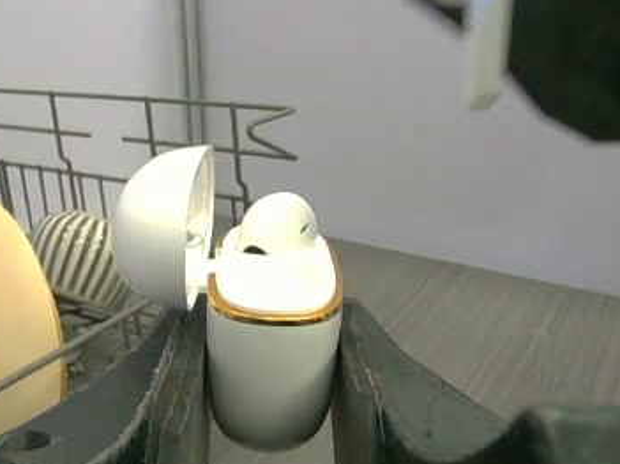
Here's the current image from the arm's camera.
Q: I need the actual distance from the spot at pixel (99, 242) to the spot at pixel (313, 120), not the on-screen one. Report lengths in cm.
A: 44.3
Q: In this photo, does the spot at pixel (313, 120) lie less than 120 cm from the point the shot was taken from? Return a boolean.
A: True
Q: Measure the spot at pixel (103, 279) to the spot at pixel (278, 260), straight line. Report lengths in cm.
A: 48.8
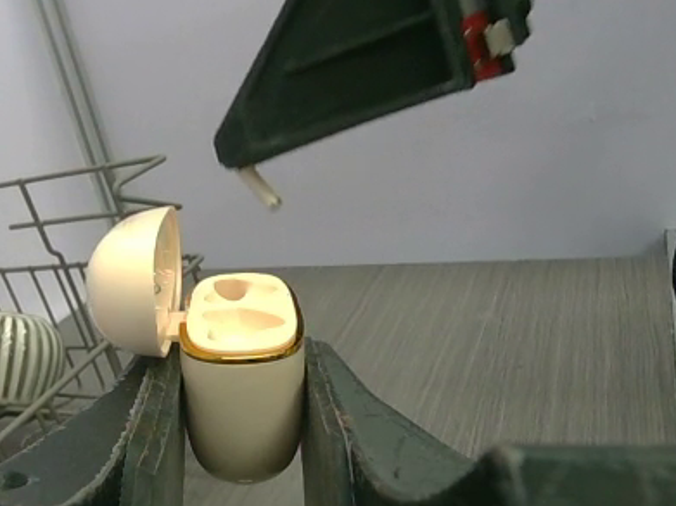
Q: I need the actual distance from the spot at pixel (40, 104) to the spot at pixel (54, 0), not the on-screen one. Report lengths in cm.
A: 14.1
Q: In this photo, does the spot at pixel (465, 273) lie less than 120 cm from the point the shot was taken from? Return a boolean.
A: True
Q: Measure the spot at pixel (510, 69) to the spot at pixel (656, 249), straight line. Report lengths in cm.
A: 61.1
